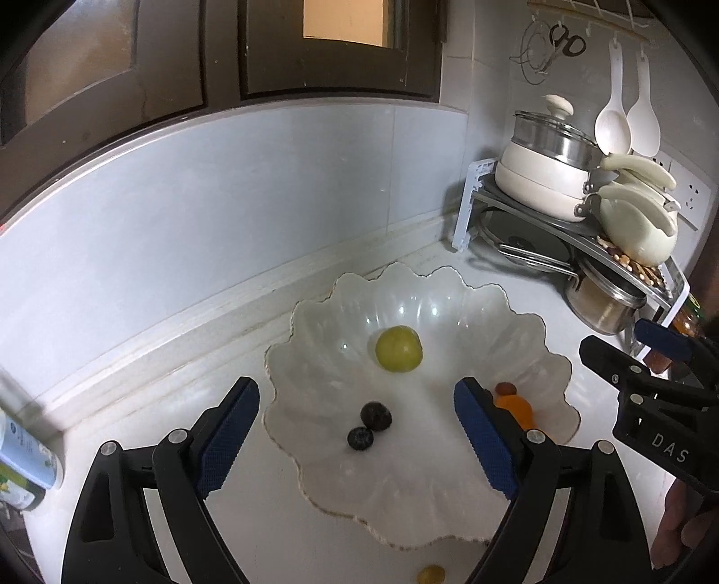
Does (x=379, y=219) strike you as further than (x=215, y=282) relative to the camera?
Yes

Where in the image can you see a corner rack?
(539,211)

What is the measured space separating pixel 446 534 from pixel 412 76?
576mm

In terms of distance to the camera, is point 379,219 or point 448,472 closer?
point 448,472

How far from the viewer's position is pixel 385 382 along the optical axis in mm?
273

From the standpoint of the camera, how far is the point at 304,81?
0.26m

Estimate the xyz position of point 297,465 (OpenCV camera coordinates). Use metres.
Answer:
(-0.040, 0.109, 0.162)

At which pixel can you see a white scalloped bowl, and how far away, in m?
(405,503), 0.175 m

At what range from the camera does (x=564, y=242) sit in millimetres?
423

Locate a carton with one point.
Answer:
[23, 458]

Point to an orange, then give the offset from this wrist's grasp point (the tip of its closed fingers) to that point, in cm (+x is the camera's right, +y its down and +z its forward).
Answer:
(517, 408), offset (14.4, 5.7, 7.4)

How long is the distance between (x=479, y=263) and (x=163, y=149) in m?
0.48

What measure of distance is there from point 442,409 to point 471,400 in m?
0.17

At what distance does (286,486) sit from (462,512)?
0.510ft

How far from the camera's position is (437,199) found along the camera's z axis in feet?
1.47

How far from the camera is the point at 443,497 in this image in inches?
7.20

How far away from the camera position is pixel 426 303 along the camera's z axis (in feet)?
1.02

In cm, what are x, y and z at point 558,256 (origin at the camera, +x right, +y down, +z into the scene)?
(37.3, -8.9, 40.5)

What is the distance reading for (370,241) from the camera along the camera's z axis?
397 millimetres

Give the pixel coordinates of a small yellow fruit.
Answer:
[432, 574]

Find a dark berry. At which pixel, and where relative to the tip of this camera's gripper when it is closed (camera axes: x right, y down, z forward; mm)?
(376,416), offset (17, 59, 90)

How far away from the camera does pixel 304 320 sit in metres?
0.26

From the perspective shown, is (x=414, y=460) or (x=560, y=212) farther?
(x=560, y=212)
